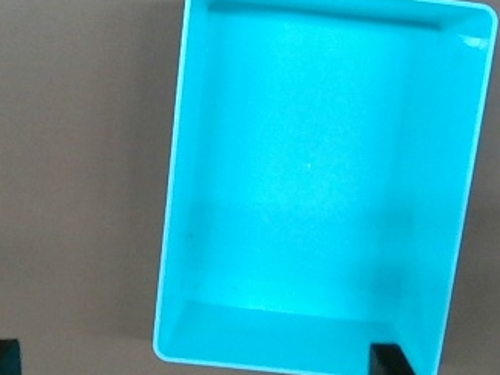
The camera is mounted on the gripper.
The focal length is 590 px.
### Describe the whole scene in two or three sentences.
An empty, bright blue rectangular container with rounded corners is seen from above on a plain grey-brown surface. Part of it runs past the edge of the photo. Two dark gripper tips show along the bottom edge, one at the left corner and one over the container's lower right.

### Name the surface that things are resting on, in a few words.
A plain grey-brown surface

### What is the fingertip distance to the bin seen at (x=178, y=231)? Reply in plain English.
Approximately 361 millimeters.

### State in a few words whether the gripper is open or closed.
Open

